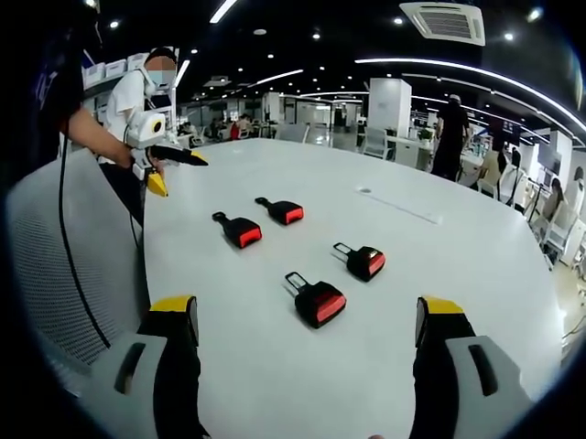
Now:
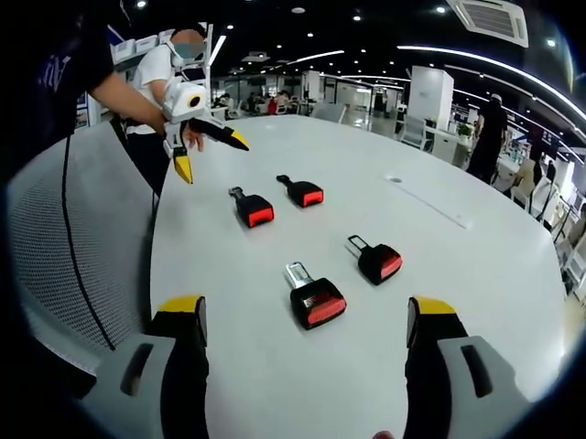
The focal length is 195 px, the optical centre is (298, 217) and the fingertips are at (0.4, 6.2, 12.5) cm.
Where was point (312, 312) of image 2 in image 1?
[319, 311]
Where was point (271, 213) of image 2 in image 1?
[259, 232]
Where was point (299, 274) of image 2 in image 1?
[298, 283]
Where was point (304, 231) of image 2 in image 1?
[291, 245]
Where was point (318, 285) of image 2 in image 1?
[318, 288]
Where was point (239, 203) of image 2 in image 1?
[226, 226]
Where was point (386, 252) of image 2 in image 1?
[370, 252]
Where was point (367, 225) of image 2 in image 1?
[348, 232]
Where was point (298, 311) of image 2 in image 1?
[305, 313]
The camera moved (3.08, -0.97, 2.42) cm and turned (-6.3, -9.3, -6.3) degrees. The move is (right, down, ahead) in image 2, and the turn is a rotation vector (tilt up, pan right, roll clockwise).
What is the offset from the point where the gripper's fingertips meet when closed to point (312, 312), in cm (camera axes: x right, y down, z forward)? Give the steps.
In image 1: (319, 311)
Lens distortion: small
With the camera's turn undone = (319, 311) rotated by (6.3, 9.3, 6.3) degrees = (341, 291)
Shift in x = 341 − 312 = 29 px
Pixels from centre = 341 − 298 = 43 px
Depth = (focal length × move right − pixels from centre × move ahead) / shift = (195 × 3.08 − 43 × 2.42) / 29 = (600.6 − 104.06) / 29 = 496.54 / 29 = 17.1 cm
Right of the camera ≈ 1.3 cm
Down from the camera ≈ 9.2 cm
From the fingertips = (right, down, depth) − fingertips = (1.3, 9.2, 17.1) − (0.4, 6.2, 12.5) = (0.9, 3.0, 4.6) cm
Between the fingers? no
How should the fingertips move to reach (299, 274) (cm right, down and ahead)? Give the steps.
In image 1: (298, 283)
Lens distortion: small
With the camera's turn undone = (298, 283) rotated by (6.3, 9.3, 6.3) degrees = (323, 262)
Shift in x = 323 − 299 = 24 px
Pixels from centre = 323 − 298 = 25 px
Depth = (focal length × move right − pixels from centre × move ahead) / shift = (195 × 3.08 − 25 × 2.42) / 24 = (600.6 − 60.5) / 24 = 540.1 / 24 = 22.5 cm
Right of the camera ≈ 0.1 cm
Down from the camera ≈ 6.9 cm
From the fingertips = (right, down, depth) − fingertips = (0.1, 6.9, 22.5) − (0.4, 6.2, 12.5) = (-0.3, 0.7, 10.0) cm
Between the fingers? no
